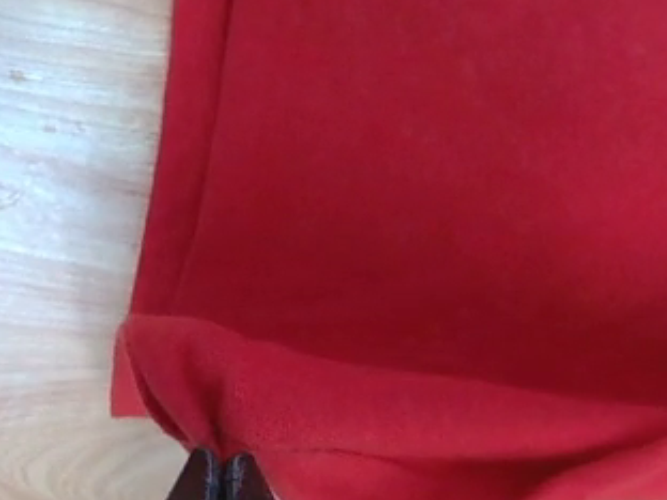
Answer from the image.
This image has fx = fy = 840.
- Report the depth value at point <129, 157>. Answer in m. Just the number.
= 0.220
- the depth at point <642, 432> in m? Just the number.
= 0.265
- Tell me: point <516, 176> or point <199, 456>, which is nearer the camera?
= point <199, 456>
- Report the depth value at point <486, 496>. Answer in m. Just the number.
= 0.255
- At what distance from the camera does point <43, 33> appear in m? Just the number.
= 0.208
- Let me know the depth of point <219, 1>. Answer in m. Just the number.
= 0.214
